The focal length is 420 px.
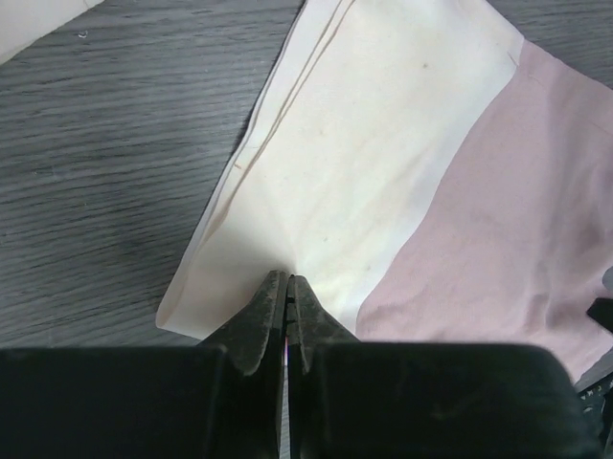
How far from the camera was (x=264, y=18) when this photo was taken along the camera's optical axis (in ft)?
0.40

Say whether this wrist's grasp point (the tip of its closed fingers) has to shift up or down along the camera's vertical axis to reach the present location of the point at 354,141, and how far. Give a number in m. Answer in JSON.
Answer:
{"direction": "up", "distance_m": 0.050}

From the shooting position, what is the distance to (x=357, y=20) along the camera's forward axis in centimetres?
13.4

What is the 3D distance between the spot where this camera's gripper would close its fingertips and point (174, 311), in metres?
0.04

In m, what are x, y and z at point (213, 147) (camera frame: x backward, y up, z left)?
(-0.125, 0.025, 0.029)

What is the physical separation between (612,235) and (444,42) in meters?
0.18

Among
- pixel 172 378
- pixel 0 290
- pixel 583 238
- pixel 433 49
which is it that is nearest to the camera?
pixel 172 378

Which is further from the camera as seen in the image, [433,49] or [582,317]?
[582,317]

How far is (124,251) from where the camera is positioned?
0.399 feet

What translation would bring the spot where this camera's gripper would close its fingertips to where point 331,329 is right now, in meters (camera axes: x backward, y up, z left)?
(0.058, -0.003, -0.014)

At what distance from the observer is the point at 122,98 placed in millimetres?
109

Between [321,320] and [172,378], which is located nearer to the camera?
[172,378]

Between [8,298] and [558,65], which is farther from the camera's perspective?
[558,65]

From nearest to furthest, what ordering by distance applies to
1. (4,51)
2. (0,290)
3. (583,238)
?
(4,51) < (0,290) < (583,238)

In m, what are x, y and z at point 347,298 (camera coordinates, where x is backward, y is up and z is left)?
(-0.169, -0.028, -0.016)

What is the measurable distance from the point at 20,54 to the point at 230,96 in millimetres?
53

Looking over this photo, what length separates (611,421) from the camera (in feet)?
1.17

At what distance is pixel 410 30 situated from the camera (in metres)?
0.14

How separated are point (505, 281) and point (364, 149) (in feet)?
0.39

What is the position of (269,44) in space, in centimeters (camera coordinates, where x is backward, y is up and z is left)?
(-12.4, 5.6, 1.1)

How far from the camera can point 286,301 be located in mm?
112

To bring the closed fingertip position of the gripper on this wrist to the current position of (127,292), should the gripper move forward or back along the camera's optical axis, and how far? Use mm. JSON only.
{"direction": "back", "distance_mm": 23}

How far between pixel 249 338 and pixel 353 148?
8.7cm

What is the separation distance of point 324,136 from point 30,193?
0.293 ft

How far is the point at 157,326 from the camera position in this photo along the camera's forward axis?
5.29 inches

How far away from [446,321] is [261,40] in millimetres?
154

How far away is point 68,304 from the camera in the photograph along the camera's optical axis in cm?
11.8
